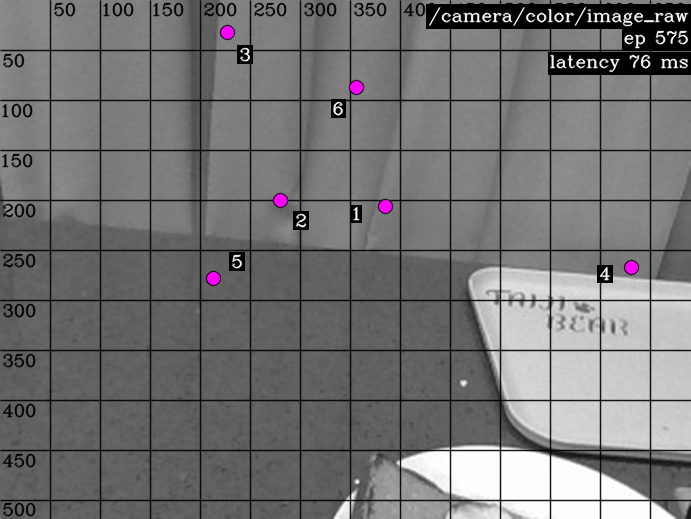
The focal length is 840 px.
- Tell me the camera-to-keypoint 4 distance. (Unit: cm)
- ~75.5 centimeters
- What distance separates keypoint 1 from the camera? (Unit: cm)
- ~73.0 centimeters
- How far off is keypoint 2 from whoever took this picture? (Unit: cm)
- ~73.3 centimeters
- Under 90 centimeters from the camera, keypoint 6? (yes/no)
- yes
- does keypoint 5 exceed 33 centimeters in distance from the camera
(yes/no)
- yes
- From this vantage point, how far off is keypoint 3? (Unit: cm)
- ~65.5 centimeters
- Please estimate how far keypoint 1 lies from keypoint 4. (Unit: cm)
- ~21.9 centimeters
